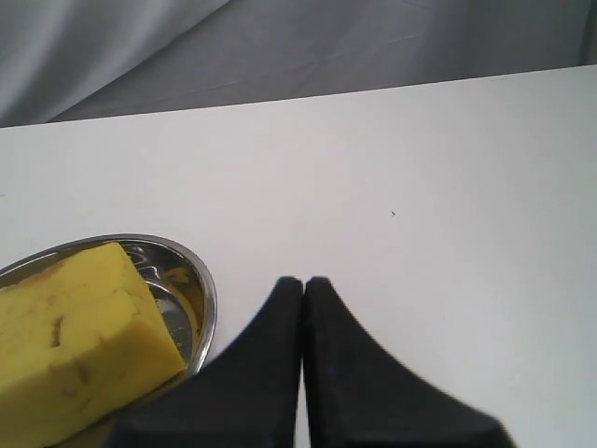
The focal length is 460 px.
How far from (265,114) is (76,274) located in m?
0.39

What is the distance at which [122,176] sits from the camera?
0.56 metres

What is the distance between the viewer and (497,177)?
44.5cm

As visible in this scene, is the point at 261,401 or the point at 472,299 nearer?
the point at 261,401

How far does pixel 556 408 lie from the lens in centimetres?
26.3

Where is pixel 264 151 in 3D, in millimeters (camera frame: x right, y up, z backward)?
(-41, 66, -565)

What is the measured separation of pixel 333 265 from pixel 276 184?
14.7 cm

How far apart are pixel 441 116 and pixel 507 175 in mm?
146

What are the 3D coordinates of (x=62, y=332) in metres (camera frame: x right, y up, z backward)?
(-0.145, -0.078, -0.285)

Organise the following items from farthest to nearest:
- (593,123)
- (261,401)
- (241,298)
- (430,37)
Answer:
(430,37)
(593,123)
(241,298)
(261,401)

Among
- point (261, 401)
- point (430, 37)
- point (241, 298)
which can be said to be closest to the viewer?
point (261, 401)

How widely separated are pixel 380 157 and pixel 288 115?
7.09 inches

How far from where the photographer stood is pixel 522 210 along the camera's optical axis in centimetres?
40.1

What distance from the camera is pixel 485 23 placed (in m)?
1.08

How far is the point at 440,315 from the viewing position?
0.33m

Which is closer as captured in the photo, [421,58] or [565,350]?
[565,350]

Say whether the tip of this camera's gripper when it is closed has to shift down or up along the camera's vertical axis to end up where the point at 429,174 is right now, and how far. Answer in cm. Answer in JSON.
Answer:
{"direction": "up", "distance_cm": 6.6}

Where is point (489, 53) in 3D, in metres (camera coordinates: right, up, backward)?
(0.461, 0.365, -1.115)

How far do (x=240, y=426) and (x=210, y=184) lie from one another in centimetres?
48.0

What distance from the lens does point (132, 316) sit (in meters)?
0.28

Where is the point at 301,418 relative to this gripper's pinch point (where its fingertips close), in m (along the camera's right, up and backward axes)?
(0.001, -0.095, -0.159)

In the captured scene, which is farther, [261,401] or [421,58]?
[421,58]

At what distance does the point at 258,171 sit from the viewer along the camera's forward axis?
528 mm

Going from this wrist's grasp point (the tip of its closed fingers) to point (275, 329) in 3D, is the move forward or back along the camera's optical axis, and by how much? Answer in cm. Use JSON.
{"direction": "back", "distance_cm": 3.3}

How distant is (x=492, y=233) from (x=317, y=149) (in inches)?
9.11

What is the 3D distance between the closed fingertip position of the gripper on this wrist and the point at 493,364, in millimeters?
220

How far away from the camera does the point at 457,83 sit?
24.88 inches
